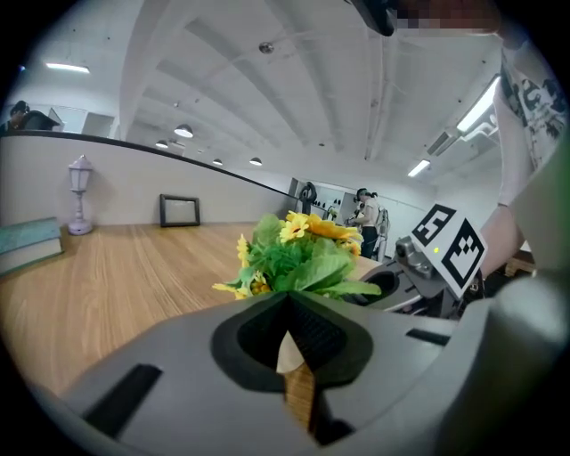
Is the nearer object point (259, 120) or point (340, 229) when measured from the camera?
point (340, 229)

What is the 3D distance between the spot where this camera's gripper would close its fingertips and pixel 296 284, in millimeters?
12

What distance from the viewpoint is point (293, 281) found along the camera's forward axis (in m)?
0.123

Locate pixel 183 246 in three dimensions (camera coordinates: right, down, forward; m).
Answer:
(-0.264, 0.055, 0.298)

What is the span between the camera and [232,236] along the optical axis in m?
0.480

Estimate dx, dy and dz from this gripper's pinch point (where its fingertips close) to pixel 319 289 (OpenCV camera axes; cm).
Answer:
(2.4, 0.8, 0.9)

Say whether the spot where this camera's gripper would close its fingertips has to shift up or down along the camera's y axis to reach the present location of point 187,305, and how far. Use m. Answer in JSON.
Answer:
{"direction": "down", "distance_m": 0.059}

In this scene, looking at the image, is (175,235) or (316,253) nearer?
(316,253)

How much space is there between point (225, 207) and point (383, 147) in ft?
15.777

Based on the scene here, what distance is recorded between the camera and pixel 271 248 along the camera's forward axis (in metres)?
0.128

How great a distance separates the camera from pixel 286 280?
123 millimetres

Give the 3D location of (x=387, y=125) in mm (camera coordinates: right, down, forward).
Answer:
(2461, -2419, 2298)

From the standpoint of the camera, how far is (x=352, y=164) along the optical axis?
4.683 meters

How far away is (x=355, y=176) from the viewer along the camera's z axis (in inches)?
185.94

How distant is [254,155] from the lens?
5679 mm

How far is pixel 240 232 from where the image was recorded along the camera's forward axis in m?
0.548

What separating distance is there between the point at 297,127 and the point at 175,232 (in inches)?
193.00

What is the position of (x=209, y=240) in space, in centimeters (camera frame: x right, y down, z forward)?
(-23.8, 4.6, 38.7)

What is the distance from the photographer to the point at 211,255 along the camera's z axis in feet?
0.997

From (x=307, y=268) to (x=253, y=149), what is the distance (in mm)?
6744

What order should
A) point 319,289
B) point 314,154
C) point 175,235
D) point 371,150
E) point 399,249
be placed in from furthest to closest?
point 314,154
point 371,150
point 175,235
point 399,249
point 319,289

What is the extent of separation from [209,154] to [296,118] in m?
4.259

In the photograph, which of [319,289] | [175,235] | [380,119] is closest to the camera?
[319,289]

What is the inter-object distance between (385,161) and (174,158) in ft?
18.777

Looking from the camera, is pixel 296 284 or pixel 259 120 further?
pixel 259 120

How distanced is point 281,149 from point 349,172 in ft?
10.054

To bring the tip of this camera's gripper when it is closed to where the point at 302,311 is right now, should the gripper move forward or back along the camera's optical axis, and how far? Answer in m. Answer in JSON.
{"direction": "back", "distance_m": 0.027}
